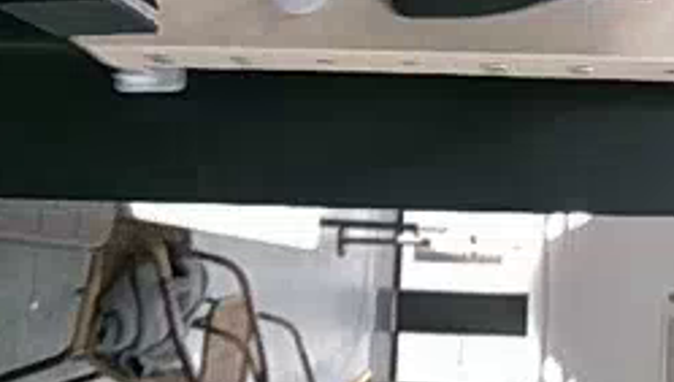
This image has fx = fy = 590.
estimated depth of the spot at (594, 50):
313 millimeters
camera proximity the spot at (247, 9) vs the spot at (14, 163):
the spot at (247, 9)
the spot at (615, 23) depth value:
313 millimeters
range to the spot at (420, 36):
338 millimeters
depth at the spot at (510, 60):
332 millimeters
